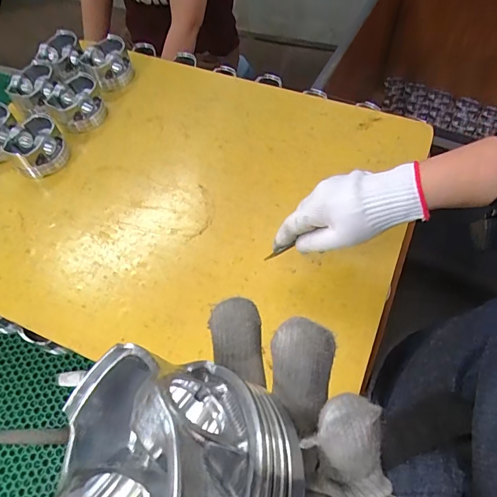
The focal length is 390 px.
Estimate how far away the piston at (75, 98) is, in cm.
62.9
